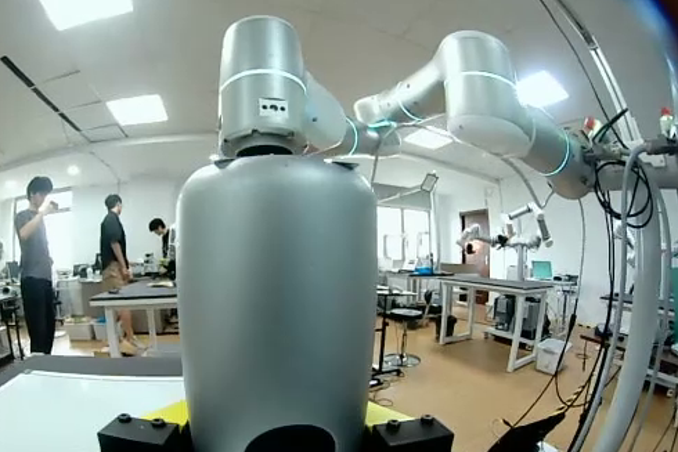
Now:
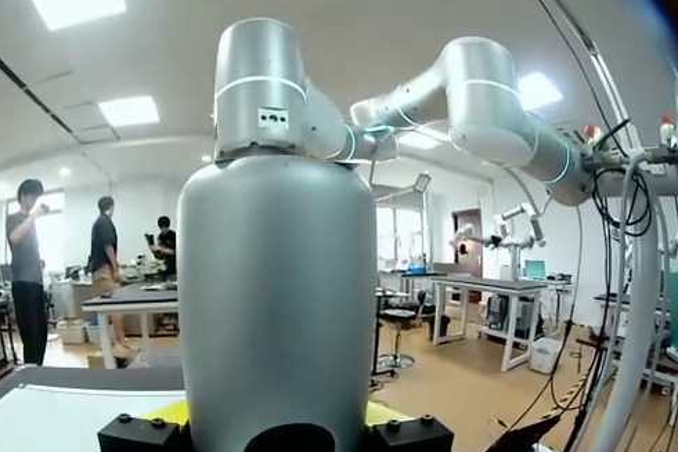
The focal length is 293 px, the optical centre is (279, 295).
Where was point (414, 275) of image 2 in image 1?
[421, 275]
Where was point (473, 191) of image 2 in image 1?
[481, 191]
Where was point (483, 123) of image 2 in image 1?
[480, 114]
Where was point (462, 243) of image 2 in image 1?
[469, 243]
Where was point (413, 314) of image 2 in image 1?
[419, 314]
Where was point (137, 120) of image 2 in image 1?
[146, 119]
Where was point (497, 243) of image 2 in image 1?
[504, 243]
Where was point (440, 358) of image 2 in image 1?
[446, 358]
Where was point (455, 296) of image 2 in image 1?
[463, 297]
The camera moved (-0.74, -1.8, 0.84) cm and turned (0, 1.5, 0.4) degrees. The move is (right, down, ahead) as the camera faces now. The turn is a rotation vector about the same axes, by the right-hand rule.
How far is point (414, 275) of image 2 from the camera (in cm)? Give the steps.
Same point in image 1: (421, 275)
Lens distortion: too large to triangulate
Estimated depth ≈ 357.9 cm
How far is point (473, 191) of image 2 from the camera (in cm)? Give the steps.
Same point in image 1: (481, 191)
Lens distortion: too large to triangulate
Estimated depth ≈ 487.3 cm
